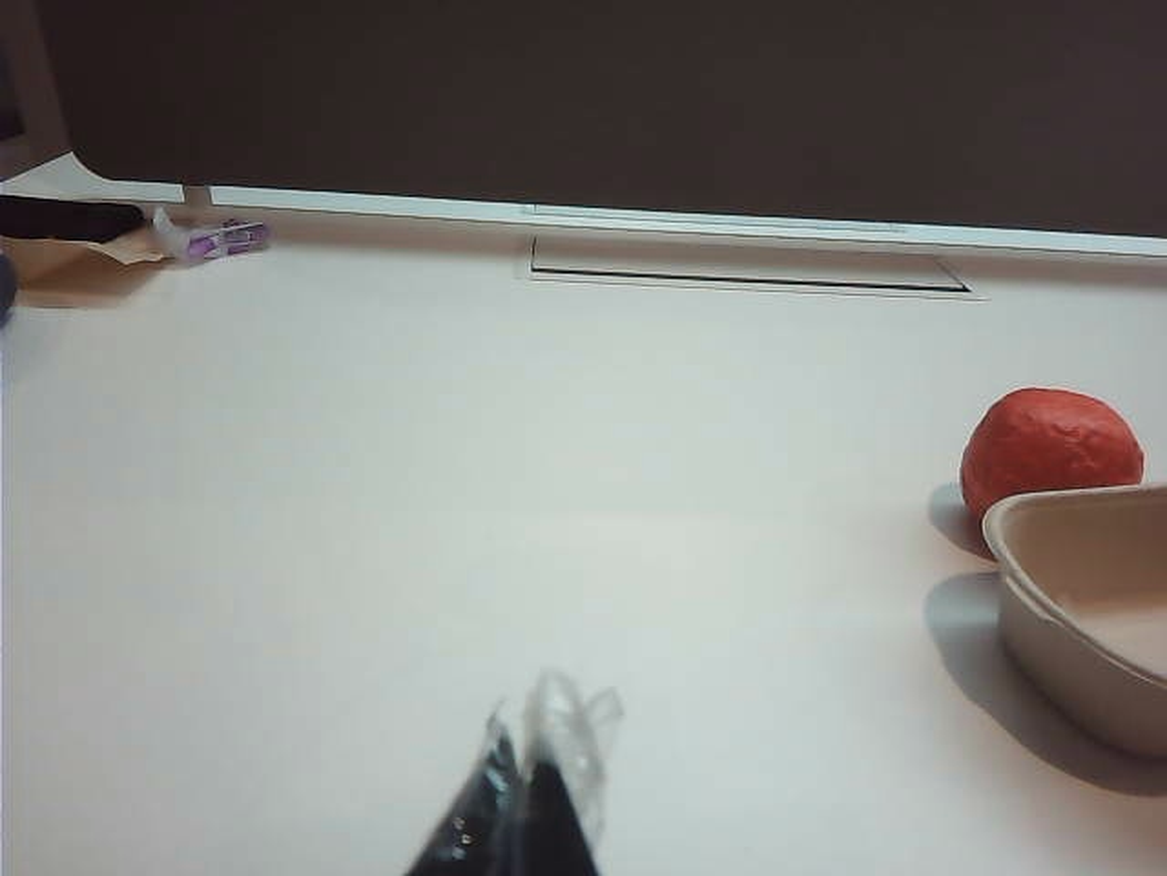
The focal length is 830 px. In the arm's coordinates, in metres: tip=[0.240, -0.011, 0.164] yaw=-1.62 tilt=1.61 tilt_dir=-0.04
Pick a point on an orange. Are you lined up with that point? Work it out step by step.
Orange: pixel (1053, 453)
Spot straight below the gripper: below the image
Error right in the image: about 0.206 m
Error up in the image: about 0.253 m
Image right, in the arm's axes = (cos(yaw), sin(yaw)) = (cos(-1.62), sin(-1.62)) = (-0.049, -0.999)
Image up, in the arm's axes = (-sin(yaw), cos(yaw)) = (0.999, -0.049)
Move = error right * image right + error up * image up = 0.206 * (-0.049, -0.999) + 0.253 * (0.999, -0.049) = (0.243, -0.218) m
Goal = tip + move = (0.240, -0.011) + (0.243, -0.218) = (0.483, -0.229) m
Distance to move = sqrt(0.243^2 + (-0.218)^2) = 0.326 m
Lined up (within 0.02 m)? 0.326 >= 0.02, so no
